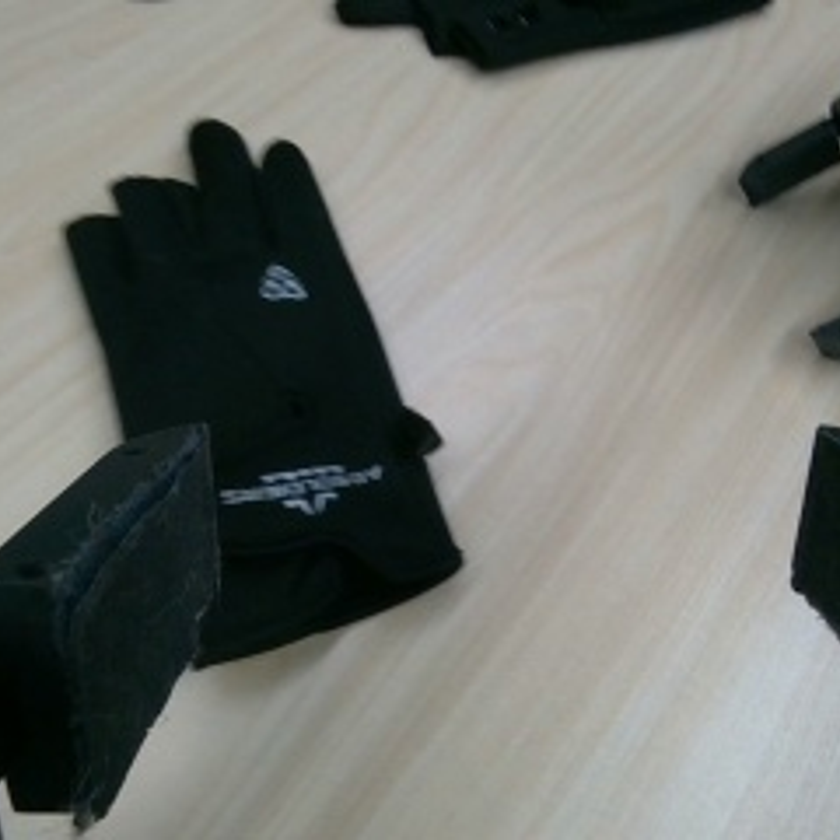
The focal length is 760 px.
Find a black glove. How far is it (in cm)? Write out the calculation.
Pixel: (232, 320)
Edges: (124, 421), (381, 340)
Apparent size = √((381 - 124)² + (421 - 340)²) = 269 px
True size ≈ 8.9 cm
Distance from the camera = focal length · true size / apparent size = 760 · 8.9 / 269 = 25.1 cm
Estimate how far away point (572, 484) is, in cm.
26.1
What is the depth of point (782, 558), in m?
0.255
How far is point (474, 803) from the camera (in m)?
0.211
